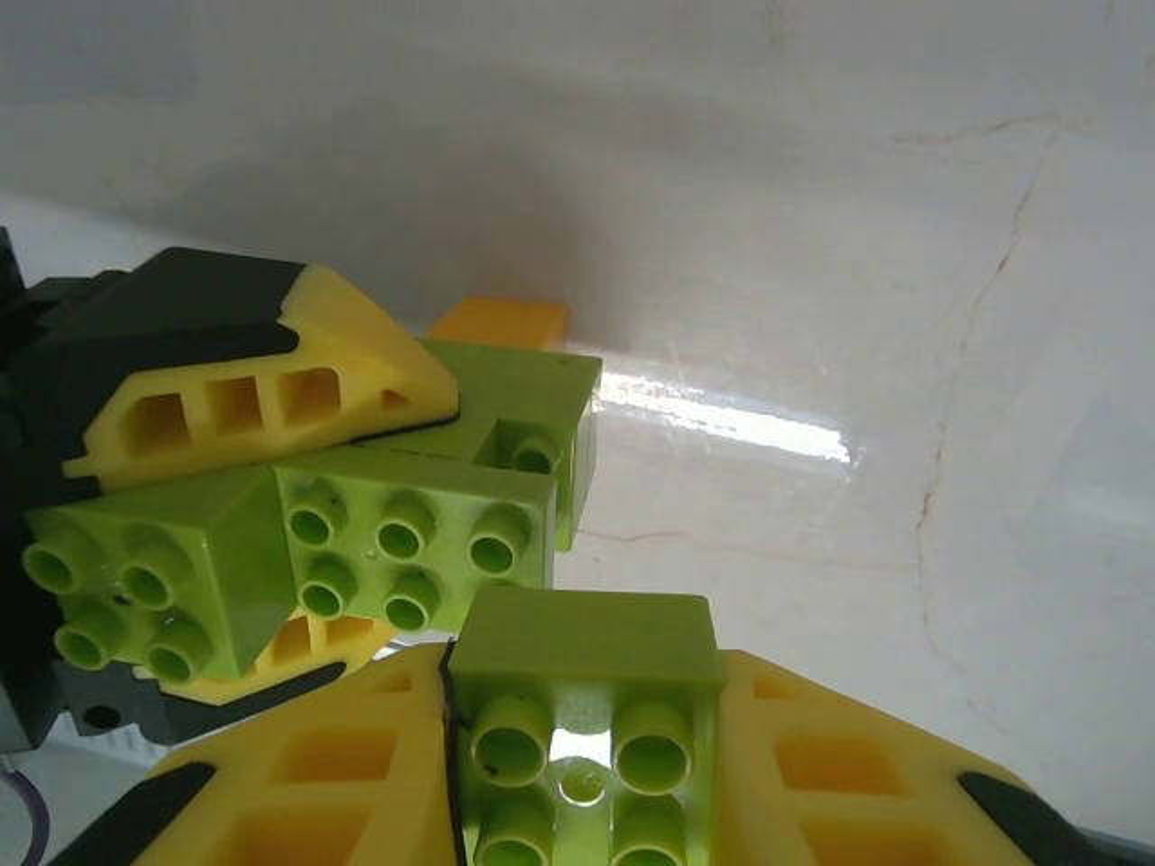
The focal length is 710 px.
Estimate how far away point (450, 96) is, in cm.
18.7
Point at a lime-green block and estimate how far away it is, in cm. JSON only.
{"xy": [583, 690], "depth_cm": 7.9}
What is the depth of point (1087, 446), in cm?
20.1
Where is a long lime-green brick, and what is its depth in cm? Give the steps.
Pixel: (410, 576)
Edges: (285, 524), (552, 561)
Size in pixels = sqrt((552 - 285)**2 + (561 - 524)**2) = 270 px
Actual size ~ 4.6 cm
Distance from the camera = focal length * actual size / size in pixels = 710 * 4.6 / 270 = 12.1 cm
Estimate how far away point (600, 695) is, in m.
0.079
